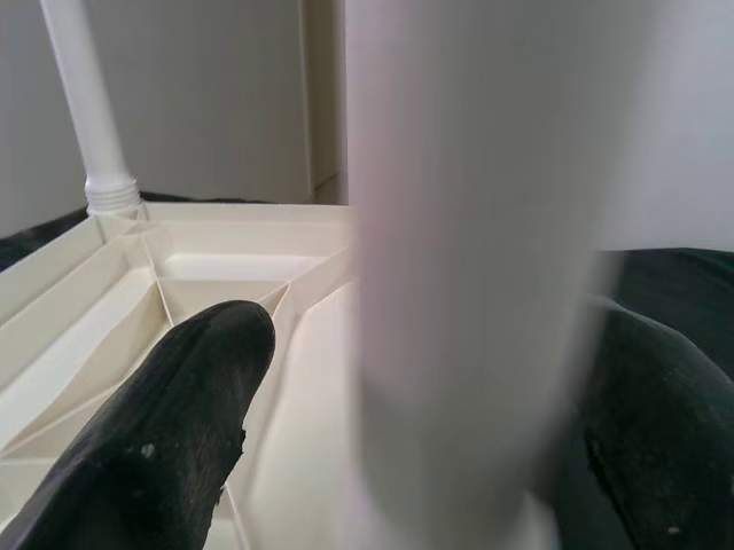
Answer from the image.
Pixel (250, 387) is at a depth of 3.4 in.
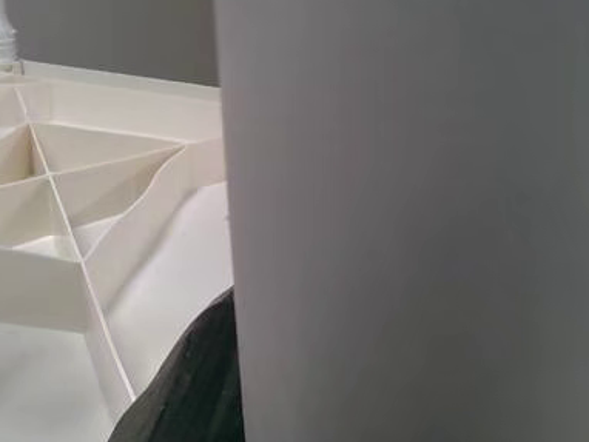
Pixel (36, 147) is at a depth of 17.0 in.
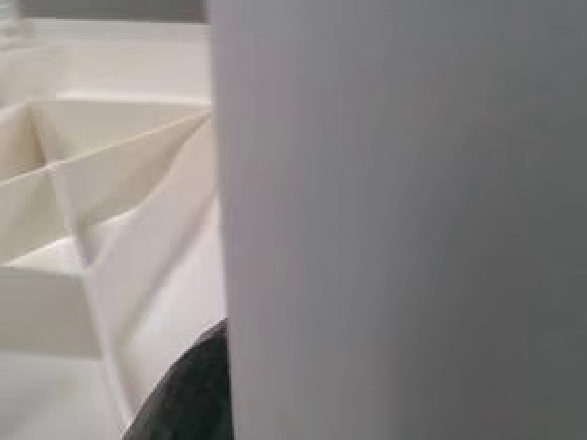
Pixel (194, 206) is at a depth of 13.9 in.
